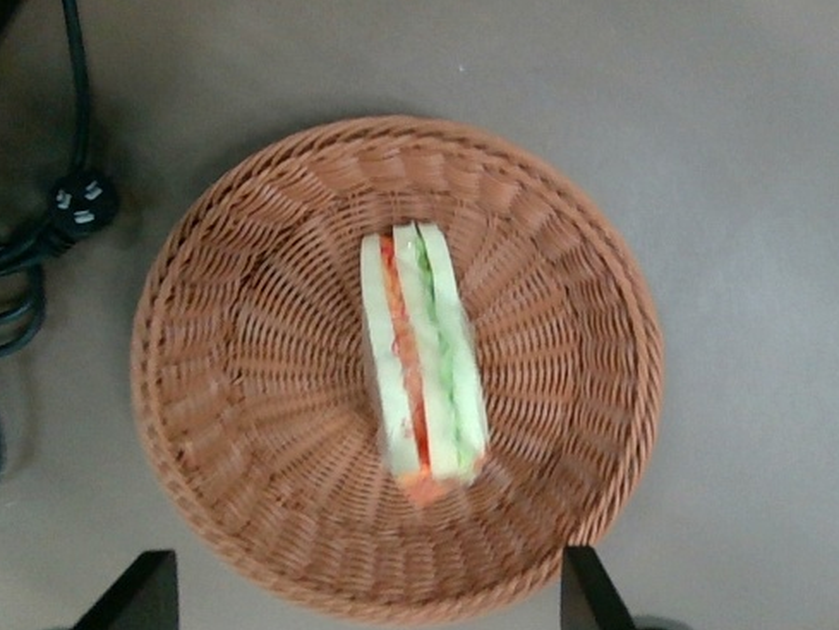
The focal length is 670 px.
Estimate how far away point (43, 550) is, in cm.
43.8
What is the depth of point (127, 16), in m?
0.378
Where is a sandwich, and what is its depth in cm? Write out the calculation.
Location: (422, 376)
Endpoints: (369, 373), (474, 355)
Size in pixels = √((474 - 369)² + (373 - 355)²) = 107 px
Physical size ≈ 5.2 cm
Depth = focal length × physical size / size in pixels = 670 × 5.2 / 107 = 32.6 cm
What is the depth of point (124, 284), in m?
0.407
